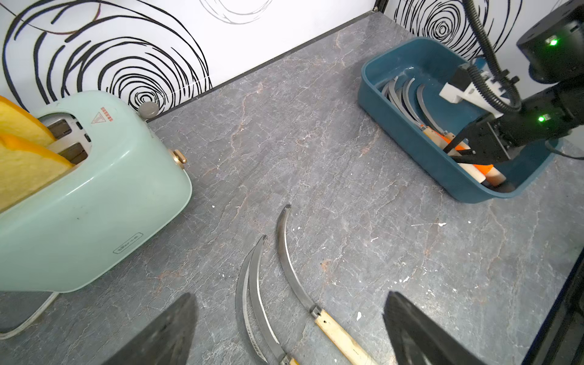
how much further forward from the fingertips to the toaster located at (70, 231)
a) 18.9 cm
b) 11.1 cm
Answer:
b
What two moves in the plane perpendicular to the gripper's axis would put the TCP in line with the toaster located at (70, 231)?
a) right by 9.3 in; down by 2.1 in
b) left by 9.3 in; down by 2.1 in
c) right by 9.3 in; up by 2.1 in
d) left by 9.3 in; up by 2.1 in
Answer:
b
